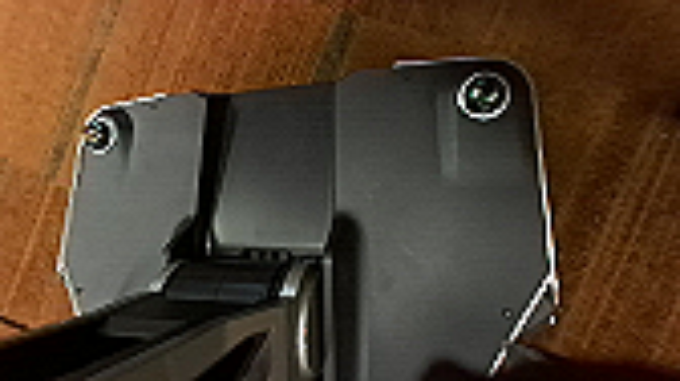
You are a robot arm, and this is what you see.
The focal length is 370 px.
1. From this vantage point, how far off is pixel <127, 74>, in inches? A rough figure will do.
about 35 inches
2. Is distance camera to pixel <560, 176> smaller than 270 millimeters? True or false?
false
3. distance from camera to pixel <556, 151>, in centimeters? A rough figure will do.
about 63 centimeters
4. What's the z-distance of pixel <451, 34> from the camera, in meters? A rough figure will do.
about 0.69 meters
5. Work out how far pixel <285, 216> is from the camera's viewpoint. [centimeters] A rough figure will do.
about 47 centimeters
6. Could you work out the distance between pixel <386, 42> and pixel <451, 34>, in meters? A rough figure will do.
about 0.12 meters
